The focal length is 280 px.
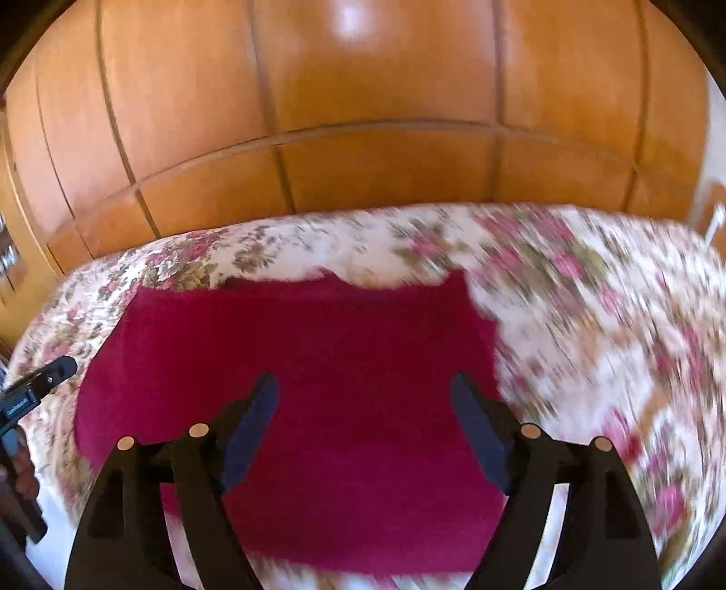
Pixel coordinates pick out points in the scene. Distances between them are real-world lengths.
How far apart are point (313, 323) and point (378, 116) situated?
0.357 meters

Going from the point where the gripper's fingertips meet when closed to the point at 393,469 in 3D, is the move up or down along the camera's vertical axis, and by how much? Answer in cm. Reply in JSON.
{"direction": "down", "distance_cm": 7.8}

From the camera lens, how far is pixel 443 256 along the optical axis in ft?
1.098

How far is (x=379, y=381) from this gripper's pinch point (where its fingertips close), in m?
0.093

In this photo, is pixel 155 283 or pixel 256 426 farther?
pixel 155 283

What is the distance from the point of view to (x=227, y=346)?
0.256 meters

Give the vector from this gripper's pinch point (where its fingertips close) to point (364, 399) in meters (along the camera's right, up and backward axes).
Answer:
(0.000, -0.038, -0.079)

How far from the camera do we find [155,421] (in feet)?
0.649

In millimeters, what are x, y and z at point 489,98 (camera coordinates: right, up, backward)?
(212, 343, -337)

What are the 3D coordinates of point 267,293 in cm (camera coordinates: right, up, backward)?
(-10.8, 1.2, -30.3)

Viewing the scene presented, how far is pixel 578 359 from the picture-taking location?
0.213m

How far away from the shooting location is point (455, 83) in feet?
1.077

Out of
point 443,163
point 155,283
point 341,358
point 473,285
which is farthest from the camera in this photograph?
point 443,163

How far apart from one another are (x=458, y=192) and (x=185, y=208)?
581mm

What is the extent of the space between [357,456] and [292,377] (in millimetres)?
89

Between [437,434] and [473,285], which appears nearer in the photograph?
[437,434]

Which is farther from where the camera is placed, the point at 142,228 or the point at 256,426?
the point at 142,228

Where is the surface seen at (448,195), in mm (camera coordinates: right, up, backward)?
(162, 203, -479)

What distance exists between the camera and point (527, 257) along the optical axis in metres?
0.327

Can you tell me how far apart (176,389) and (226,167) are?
427 millimetres

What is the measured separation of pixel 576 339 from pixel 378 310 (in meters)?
0.218

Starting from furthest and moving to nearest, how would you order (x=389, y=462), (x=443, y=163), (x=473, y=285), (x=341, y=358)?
(x=443, y=163), (x=473, y=285), (x=341, y=358), (x=389, y=462)

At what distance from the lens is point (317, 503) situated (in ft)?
0.503

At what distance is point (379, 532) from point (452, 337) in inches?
6.75

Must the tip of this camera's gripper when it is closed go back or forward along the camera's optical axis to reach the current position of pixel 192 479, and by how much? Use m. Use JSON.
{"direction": "back", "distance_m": 0.079}

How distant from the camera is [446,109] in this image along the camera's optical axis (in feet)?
1.199

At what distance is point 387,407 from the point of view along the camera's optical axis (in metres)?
0.202
